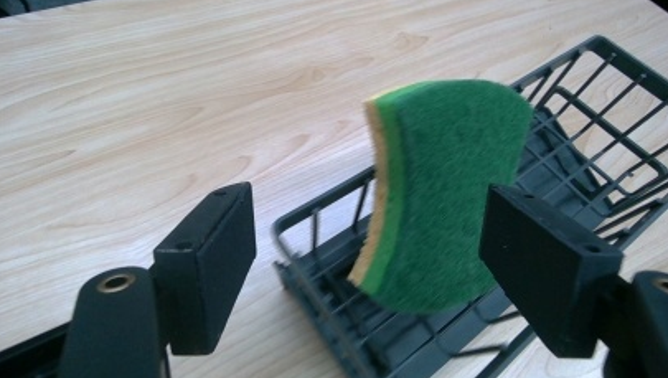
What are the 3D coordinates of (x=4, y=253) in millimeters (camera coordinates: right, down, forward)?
(-210, 41, 225)

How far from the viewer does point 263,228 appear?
0.25 metres

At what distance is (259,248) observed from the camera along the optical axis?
0.24 metres

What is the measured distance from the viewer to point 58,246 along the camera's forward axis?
0.23 m

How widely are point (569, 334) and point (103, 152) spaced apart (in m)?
0.30

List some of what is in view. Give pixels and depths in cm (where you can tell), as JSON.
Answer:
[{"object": "green sponge", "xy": [442, 193], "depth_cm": 14.3}, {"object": "basket", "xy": [579, 154]}]

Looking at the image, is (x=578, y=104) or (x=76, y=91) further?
(x=76, y=91)

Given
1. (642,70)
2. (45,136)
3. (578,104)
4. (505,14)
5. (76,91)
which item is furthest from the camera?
(505,14)

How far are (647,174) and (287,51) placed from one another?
0.33 metres

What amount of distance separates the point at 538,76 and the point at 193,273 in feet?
0.70

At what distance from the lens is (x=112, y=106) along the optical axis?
286 mm

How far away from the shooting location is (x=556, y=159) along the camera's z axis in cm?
25.4

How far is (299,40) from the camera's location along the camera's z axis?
0.34 metres

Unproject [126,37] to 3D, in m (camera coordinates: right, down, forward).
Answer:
(-0.191, -0.140, 0.324)

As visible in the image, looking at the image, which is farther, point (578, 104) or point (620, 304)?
point (578, 104)

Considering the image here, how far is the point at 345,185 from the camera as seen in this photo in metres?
0.15

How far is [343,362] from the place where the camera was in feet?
0.69

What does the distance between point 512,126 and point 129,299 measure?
0.15m
